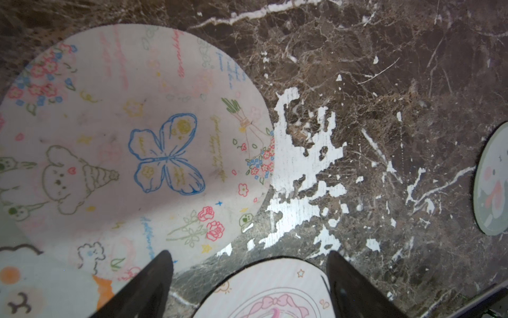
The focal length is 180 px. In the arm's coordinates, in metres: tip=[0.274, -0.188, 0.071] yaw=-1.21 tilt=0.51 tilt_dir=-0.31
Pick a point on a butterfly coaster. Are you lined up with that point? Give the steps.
Butterfly coaster: at (132, 143)
Going straight down, the gripper lands at: (227, 216)
Error right in the image ≈ -0.066 m
Error up in the image ≈ 0.058 m
Image right, in the arm's axes = (cos(yaw), sin(yaw)) = (cos(-1.21), sin(-1.21)) = (0.353, -0.936)
Image up, in the arm's axes = (-sin(yaw), cos(yaw)) = (0.936, 0.353)
Move = error right * image right + error up * image up = -0.066 * (0.353, -0.936) + 0.058 * (0.936, 0.353) = (0.031, 0.082) m
Target = tip + move = (0.274, -0.188) + (0.031, 0.082) = (0.305, -0.106) m
Length of the move = sqrt(0.031^2 + 0.082^2) = 0.088 m
Lined up (within 0.02 m)? 0.088 >= 0.02, so no
